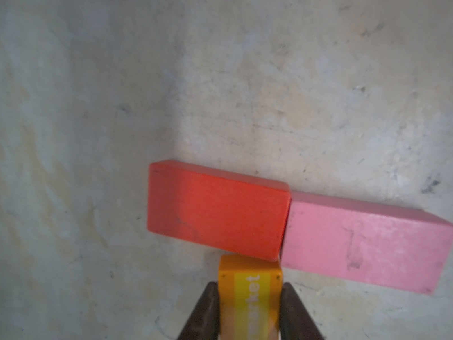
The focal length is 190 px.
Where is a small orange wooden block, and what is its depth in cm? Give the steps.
Location: (249, 278)
Opposite edges: (219, 297), (280, 297)
Size in the image = 280 - 219 = 61 px
Actual size ≈ 2.4 cm
Depth = focal length × actual size / size in the image = 190 × 2.4 / 61 = 7.5 cm
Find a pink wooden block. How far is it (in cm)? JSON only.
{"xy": [381, 244], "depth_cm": 7.0}
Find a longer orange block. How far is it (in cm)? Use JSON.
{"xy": [221, 209], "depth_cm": 7.3}
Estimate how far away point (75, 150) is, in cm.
9.3
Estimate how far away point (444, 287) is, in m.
0.08
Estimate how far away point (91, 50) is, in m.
0.08
